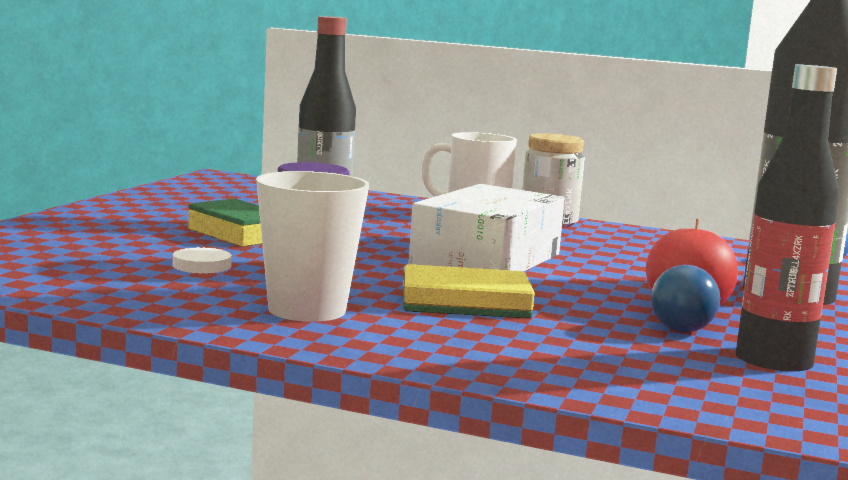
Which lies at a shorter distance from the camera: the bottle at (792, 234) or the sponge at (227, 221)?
the bottle
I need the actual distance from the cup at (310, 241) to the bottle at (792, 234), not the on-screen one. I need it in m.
about 0.368 m
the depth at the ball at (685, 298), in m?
about 0.922 m
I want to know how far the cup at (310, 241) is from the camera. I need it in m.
about 0.887 m
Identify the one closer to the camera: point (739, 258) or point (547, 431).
point (547, 431)
